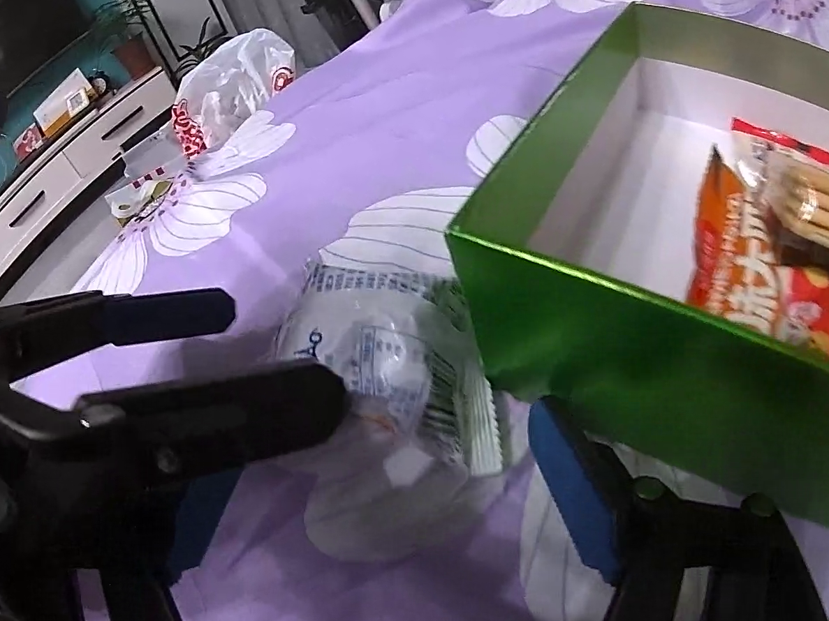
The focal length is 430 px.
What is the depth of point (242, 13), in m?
1.726
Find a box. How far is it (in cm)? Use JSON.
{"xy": [570, 246], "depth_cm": 15.6}
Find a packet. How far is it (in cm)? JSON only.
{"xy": [395, 334], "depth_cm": 11.4}
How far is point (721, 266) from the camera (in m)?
0.091
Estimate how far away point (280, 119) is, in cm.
31.5
